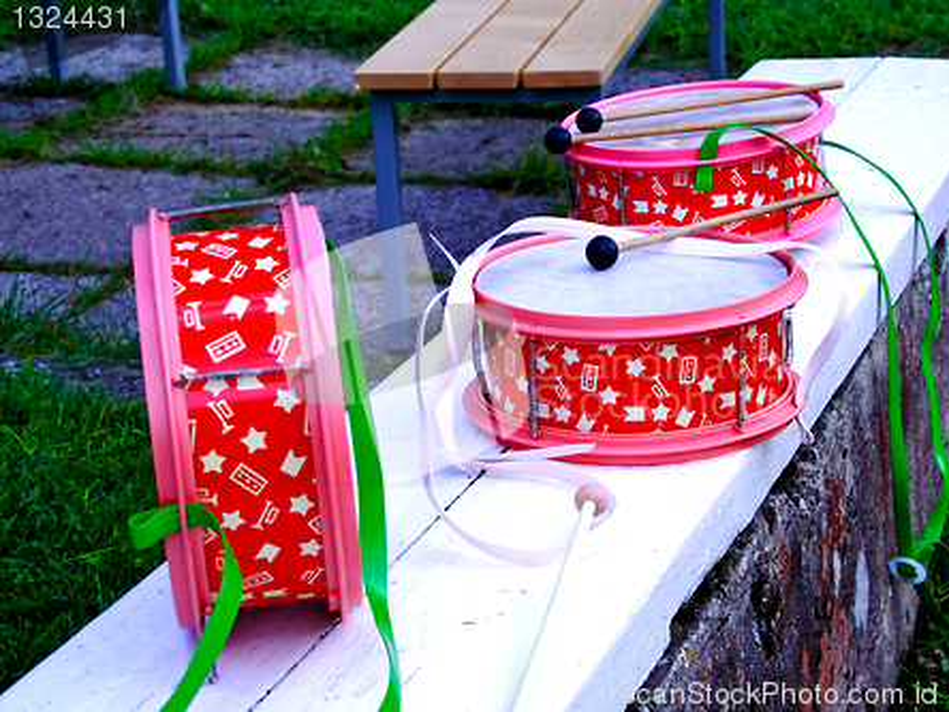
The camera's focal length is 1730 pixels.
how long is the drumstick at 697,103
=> ~18.4 cm
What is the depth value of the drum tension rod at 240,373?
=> ~82.2 cm
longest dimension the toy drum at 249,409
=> ~19.0 cm
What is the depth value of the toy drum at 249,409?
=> ~82.1 cm
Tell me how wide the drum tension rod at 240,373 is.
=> ~0.4 cm
